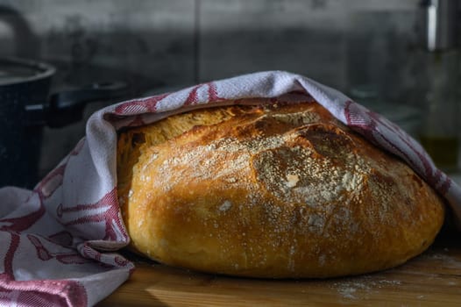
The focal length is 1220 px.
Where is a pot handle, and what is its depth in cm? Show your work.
Pixel: (72, 103)
Edge pixels: (27, 120), (125, 83)
Span in pixels = sqrt((125 - 27)**2 + (120 - 83)**2) = 105 px
Real span ~ 10.8 cm
Depth = focal length * real span / span in pixels = 1220 * 10.8 / 105 = 125.5 cm
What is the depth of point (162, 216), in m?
1.03
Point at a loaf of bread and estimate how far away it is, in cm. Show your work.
Pixel: (270, 194)
Edge pixels: (117, 175), (443, 215)
Span in pixels = sqrt((443 - 117)**2 + (215 - 175)**2) = 328 px
Real span ~ 27.9 cm
Depth = focal length * real span / span in pixels = 1220 * 27.9 / 328 = 103.8 cm
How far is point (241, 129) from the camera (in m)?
1.07
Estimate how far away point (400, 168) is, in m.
1.09
